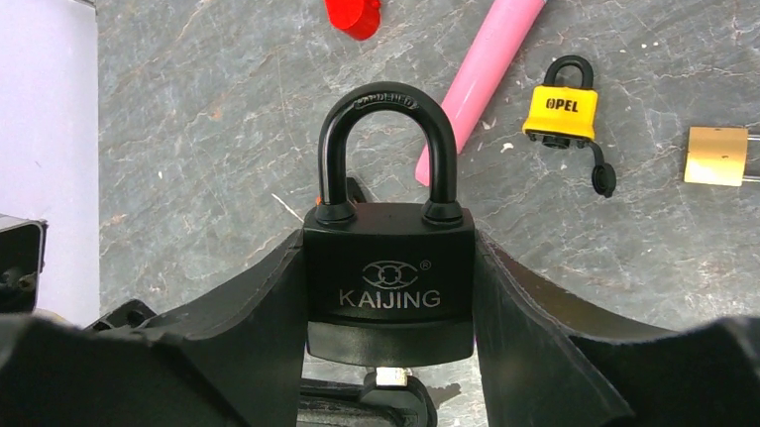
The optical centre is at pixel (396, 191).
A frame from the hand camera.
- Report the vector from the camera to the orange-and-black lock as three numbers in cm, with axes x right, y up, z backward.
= (11.8, 5.9, -30.1)
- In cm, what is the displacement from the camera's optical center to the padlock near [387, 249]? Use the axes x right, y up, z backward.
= (-0.2, -1.7, -12.5)
